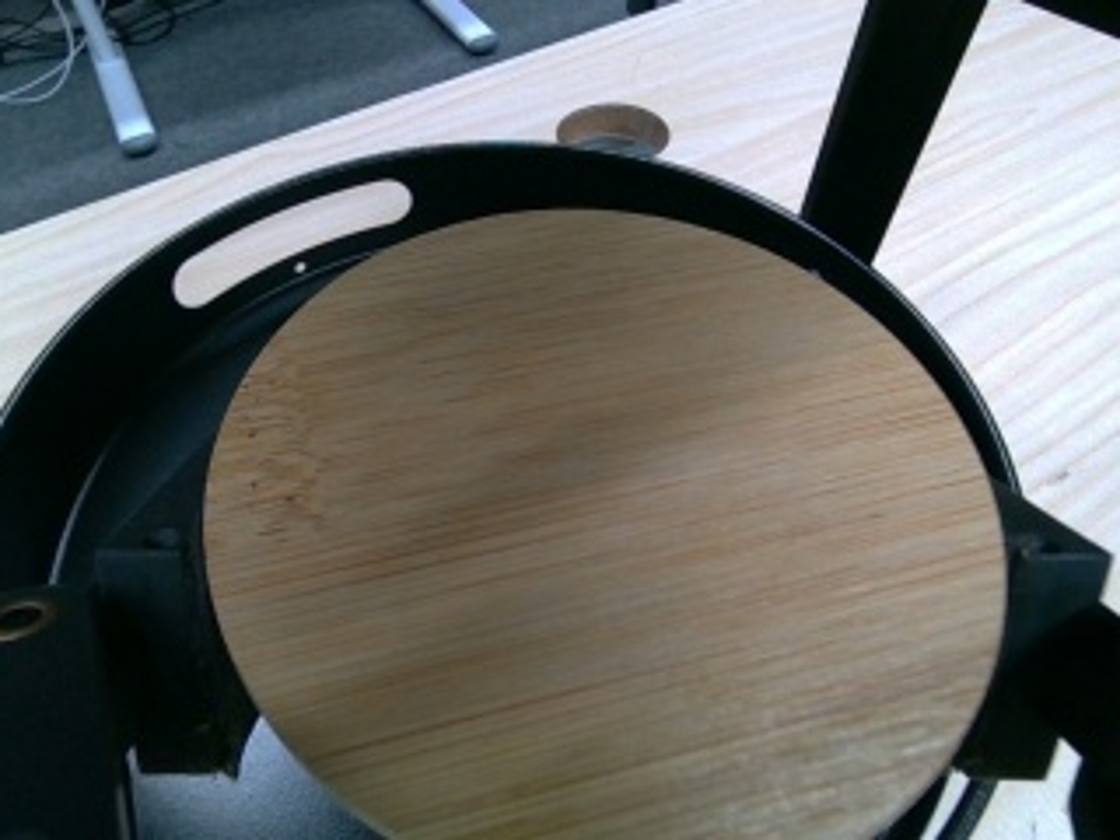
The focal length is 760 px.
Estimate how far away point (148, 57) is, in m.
1.713
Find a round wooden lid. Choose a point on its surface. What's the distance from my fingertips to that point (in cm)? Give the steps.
Where the fingertips would meet: pixel (562, 470), depth ≈ 11.4 cm
Round wooden lid: pixel (603, 533), depth ≈ 7.0 cm
Ahead = object depth - fingertip depth = 7.0 - 11.4 = -4.4 cm
Right of the fingertips ≈ 0.0 cm
Down from the fingertips ≈ 0.3 cm
Total distance = sqrt(ahead^2 + right^2 + down^2) = sqrt((-4.4)^2 + 0.0^2 + 0.3^2) = 4.4 cm
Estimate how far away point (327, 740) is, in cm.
6.1
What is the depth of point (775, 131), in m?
0.333
